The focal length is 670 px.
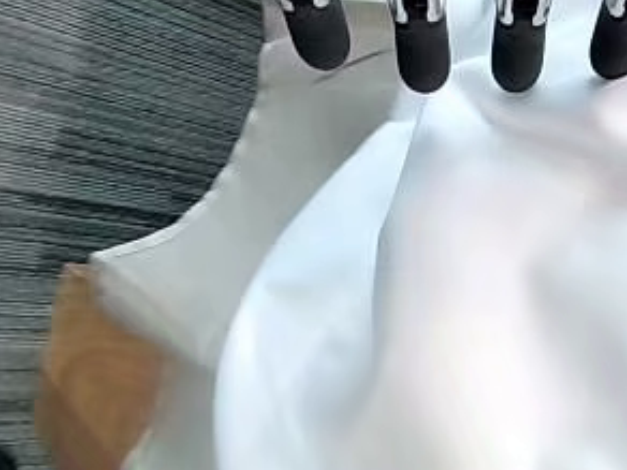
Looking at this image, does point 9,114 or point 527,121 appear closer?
point 527,121

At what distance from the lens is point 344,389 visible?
0.622 ft

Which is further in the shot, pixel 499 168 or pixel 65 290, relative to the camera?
pixel 65 290

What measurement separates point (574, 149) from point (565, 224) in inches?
0.81

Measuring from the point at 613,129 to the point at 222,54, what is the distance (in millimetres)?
530

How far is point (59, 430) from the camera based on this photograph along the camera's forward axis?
0.570 meters

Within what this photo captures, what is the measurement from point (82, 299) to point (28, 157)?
0.401 ft

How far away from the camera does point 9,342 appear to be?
622 mm

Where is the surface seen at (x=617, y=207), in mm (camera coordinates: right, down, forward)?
(80, -7, 167)

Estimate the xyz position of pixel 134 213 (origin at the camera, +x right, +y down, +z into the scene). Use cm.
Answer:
(-15.3, -2.1, 64.4)

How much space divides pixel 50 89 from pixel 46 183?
7.6 cm

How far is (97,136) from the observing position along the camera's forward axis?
617mm

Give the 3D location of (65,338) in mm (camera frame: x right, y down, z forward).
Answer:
(-188, 79, 592)

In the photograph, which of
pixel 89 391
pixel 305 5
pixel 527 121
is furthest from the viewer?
pixel 89 391

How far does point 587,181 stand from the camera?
0.554 feet

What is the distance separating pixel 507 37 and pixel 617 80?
32 mm

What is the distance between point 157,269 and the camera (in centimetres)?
33.1

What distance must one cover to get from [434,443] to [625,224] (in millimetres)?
75

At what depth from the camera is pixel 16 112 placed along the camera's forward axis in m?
0.587

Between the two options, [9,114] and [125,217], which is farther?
[125,217]

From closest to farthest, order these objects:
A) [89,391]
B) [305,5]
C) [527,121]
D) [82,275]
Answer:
[305,5], [527,121], [89,391], [82,275]

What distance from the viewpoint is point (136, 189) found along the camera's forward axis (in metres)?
0.641

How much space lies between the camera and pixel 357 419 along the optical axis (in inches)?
7.30
